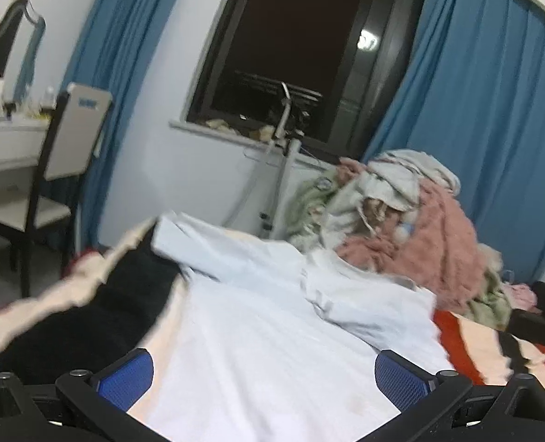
the stand near (289, 169) or the white T-shirt near (261, 341) in front - The white T-shirt.
viewer distance to the chair near (62, 169) - 1.08 m.
the point at (396, 63) observed depth - 1.69 m.
the point at (239, 72) depth estimate - 1.76 m.
the point at (186, 122) camera distance - 1.75 m.
